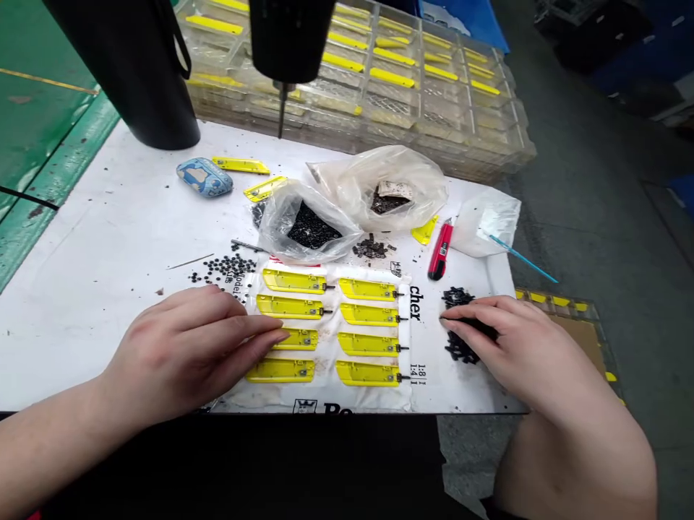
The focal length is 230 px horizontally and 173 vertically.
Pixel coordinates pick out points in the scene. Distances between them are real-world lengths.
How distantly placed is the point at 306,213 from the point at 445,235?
0.218 metres

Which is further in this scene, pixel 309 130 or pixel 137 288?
pixel 309 130

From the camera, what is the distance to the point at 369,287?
30.0 cm

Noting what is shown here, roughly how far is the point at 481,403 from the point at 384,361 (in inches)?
5.62

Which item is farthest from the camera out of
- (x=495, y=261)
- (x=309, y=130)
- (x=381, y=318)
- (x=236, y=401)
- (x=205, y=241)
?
(x=495, y=261)

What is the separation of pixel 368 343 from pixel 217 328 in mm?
183

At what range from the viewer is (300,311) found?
25.5cm

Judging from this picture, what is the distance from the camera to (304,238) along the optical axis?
28.5 cm

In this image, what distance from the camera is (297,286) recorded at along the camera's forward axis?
0.263 metres

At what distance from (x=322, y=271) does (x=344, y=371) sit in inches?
5.84

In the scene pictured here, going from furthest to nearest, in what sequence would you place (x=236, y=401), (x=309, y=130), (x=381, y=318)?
(x=309, y=130)
(x=381, y=318)
(x=236, y=401)

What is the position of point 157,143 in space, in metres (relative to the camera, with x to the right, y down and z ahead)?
(-0.240, -0.198, 0.256)

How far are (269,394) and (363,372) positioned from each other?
105 mm

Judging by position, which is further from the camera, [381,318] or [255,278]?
[381,318]

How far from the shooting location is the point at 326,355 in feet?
0.810

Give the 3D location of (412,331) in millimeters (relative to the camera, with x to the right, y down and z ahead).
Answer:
(81, 121, 304)

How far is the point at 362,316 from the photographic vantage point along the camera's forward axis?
11.12 inches

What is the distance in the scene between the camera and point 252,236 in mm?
267

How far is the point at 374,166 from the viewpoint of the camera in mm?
317

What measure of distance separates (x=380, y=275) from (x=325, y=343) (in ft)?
0.436

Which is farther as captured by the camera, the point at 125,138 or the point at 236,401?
the point at 125,138

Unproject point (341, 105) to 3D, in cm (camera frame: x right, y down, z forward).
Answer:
(-0.9, -27.5, 31.3)

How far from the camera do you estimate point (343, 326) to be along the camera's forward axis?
268mm
